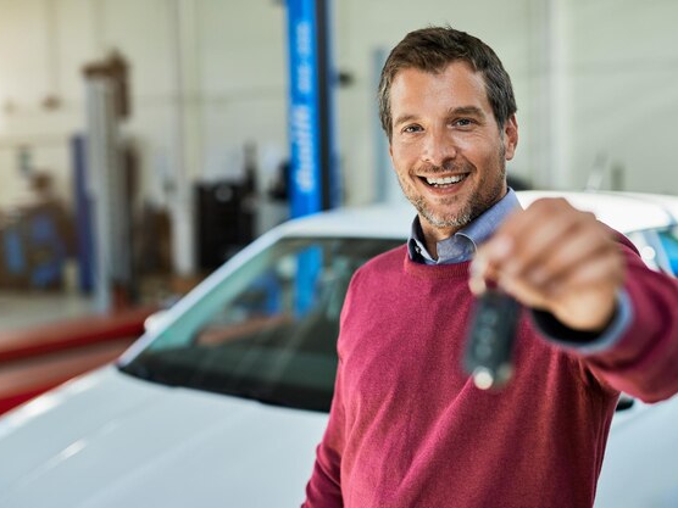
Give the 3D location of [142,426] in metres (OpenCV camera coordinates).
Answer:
(-0.54, 0.48, 2.19)

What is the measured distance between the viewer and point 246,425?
83.8 inches

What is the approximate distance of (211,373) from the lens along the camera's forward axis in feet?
8.11

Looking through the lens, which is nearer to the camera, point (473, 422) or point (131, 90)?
point (473, 422)

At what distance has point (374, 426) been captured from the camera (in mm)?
1217

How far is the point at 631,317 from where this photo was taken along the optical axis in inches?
30.8

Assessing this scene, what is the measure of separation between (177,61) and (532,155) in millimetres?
4688

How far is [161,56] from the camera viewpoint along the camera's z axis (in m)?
10.1

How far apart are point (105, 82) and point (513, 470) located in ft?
20.6

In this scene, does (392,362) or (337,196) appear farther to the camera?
(337,196)

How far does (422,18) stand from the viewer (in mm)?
8909

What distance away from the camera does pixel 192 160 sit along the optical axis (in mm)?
10210

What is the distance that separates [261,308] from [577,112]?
805 cm

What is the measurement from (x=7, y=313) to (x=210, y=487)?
7275 millimetres

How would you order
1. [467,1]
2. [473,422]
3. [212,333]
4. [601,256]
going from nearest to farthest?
[601,256] → [473,422] → [212,333] → [467,1]

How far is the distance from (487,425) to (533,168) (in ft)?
31.2

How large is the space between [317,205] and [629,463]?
114 inches

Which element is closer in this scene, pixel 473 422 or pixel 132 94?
pixel 473 422

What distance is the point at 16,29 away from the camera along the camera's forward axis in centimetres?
1023

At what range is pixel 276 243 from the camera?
2832 millimetres

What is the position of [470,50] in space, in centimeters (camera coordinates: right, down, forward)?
(19, -30, 116)

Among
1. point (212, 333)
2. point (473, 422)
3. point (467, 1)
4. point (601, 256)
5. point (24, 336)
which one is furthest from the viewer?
point (467, 1)

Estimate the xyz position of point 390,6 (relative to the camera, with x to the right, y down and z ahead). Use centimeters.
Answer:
(65, -309, 991)
